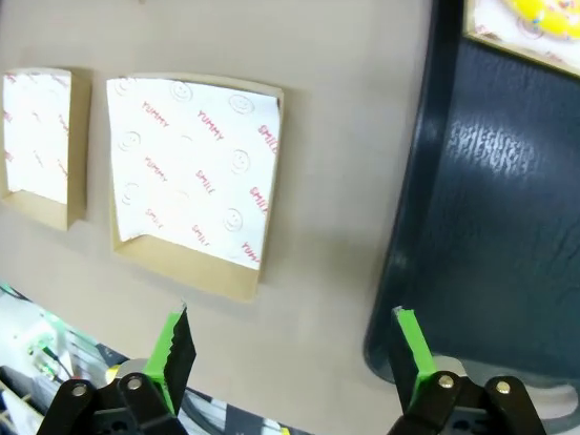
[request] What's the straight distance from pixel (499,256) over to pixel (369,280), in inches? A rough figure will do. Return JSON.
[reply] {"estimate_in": 4}
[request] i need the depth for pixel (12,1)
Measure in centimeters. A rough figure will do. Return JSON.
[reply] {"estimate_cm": 31}
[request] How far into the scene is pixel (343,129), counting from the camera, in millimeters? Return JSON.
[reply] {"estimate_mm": 235}
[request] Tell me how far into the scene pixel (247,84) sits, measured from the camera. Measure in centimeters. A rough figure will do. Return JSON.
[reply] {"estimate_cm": 25}
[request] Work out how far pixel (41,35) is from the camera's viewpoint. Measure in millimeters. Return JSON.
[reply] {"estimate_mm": 298}
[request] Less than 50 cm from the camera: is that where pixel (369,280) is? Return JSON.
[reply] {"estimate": true}
